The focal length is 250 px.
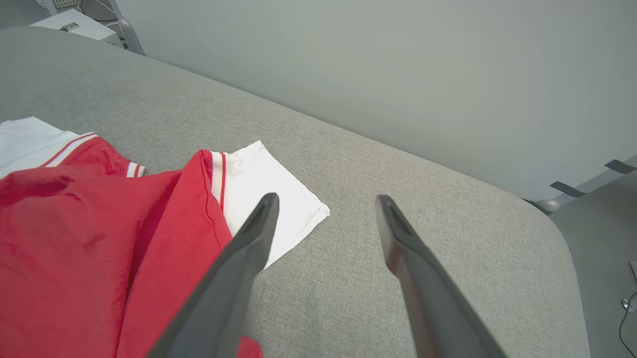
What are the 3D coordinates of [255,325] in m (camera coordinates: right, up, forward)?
(-0.056, -0.131, 0.215)

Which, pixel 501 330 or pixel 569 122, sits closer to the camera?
pixel 501 330

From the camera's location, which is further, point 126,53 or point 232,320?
point 126,53

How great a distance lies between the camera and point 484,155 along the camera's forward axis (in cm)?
49.9

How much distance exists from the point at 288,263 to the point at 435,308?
203mm

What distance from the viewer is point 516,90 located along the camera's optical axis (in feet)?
1.258

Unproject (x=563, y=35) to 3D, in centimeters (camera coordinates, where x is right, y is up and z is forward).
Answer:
(32.3, 19.0, 30.6)

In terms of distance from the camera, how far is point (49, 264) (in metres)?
0.192

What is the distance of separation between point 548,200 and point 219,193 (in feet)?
2.150

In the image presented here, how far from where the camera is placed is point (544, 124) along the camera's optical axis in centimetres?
40.3

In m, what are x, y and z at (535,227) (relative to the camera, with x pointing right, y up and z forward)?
(0.310, -0.070, 0.341)

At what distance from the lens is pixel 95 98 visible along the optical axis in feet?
1.084

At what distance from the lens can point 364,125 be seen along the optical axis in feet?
1.886

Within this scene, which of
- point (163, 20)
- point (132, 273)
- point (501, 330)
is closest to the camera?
point (132, 273)

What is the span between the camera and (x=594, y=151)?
400 mm

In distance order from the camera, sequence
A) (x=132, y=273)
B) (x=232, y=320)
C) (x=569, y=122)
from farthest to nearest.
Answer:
(x=569, y=122)
(x=132, y=273)
(x=232, y=320)

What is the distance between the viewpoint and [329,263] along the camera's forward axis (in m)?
0.254

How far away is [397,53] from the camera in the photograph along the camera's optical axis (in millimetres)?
420

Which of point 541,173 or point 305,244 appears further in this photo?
point 541,173

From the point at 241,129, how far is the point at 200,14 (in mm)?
385

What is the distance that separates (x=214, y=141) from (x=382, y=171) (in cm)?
23.0

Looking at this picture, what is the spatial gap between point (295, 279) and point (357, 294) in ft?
0.208

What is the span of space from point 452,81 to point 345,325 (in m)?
0.412
